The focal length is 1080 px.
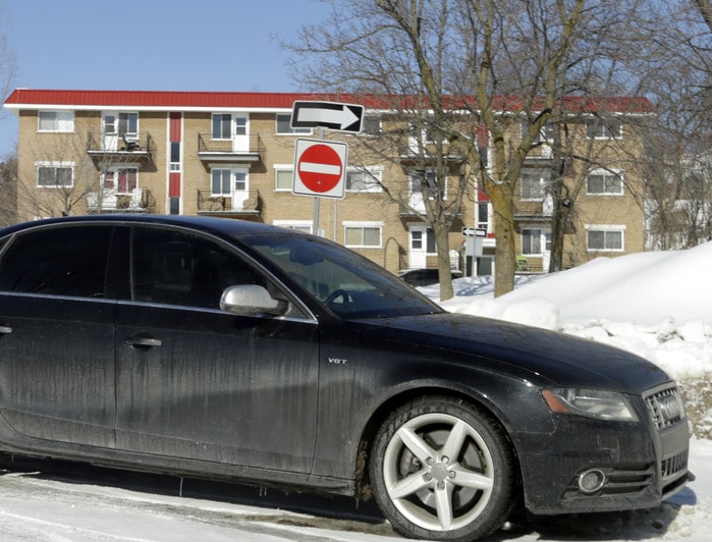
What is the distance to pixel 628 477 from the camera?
487 cm

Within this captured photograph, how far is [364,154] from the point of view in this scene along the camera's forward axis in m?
31.0

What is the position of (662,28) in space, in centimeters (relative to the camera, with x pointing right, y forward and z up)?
(601, 2135, 476)

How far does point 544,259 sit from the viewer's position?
5880 centimetres

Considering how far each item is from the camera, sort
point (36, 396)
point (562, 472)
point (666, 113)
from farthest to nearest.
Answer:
point (666, 113) > point (36, 396) > point (562, 472)

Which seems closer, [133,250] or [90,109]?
[133,250]

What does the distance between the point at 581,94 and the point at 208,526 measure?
64.9 feet

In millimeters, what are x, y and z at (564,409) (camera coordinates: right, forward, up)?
(917, 4777, -606)

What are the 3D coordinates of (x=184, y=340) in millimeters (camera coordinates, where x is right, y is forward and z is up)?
(-854, 5398, -348)

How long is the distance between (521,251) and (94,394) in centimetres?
5420

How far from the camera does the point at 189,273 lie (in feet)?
18.4

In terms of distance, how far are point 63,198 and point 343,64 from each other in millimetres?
23672

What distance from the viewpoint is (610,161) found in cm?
2716

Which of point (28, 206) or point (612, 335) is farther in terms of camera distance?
point (28, 206)

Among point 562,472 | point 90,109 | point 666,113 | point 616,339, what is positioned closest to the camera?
point 562,472

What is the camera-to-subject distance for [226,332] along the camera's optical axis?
5327 millimetres

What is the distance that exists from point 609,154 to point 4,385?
2610 cm

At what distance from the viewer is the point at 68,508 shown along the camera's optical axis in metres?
5.30

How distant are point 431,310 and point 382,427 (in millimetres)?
1168

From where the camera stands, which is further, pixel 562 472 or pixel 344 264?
pixel 344 264

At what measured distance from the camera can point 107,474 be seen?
643 centimetres

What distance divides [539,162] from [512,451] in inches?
1180

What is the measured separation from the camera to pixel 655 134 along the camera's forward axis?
983 inches
